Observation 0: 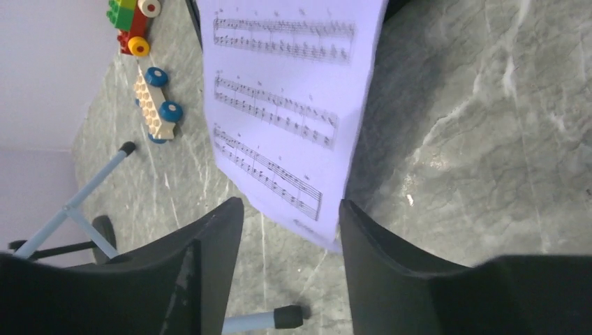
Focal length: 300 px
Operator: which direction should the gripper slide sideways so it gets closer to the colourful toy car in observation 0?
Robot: left
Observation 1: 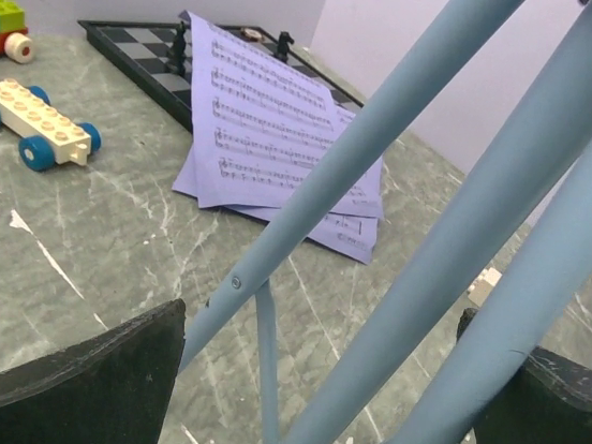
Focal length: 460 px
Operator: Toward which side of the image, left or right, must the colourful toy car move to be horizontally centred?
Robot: right
